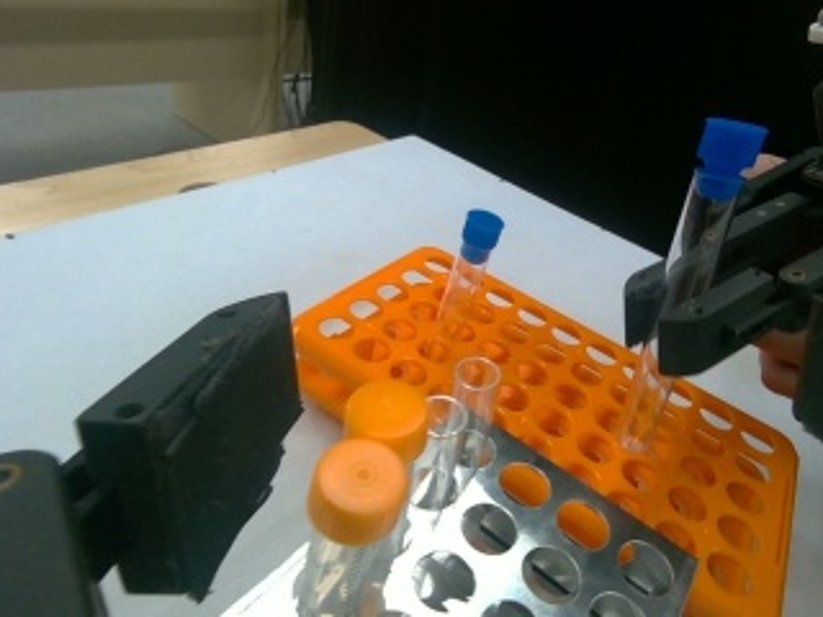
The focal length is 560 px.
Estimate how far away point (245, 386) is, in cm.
8.1
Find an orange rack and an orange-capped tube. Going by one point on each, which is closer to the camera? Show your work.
Orange rack: pixel (711, 487), depth ≈ 25.0 cm
Orange-capped tube: pixel (384, 404), depth ≈ 13.5 cm
Compare the depths: 13.5 < 25.0
Closer: orange-capped tube
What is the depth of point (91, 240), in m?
0.363
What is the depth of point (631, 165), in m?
1.146
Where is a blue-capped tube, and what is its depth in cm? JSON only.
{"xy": [731, 140], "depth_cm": 14.9}
